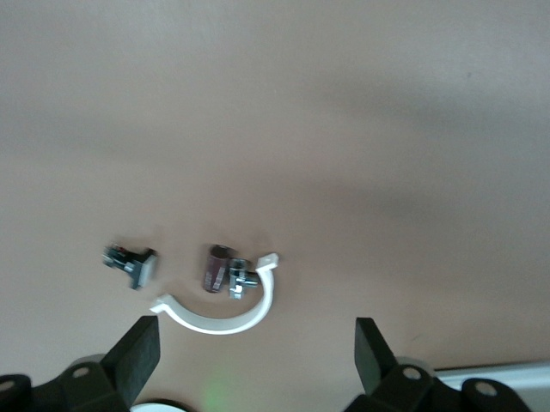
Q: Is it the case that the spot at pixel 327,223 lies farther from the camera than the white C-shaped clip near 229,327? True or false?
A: false
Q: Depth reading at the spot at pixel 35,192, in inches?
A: ~16.6 inches
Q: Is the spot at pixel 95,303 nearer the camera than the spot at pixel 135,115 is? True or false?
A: false
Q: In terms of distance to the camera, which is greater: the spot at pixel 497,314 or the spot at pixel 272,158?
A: the spot at pixel 497,314
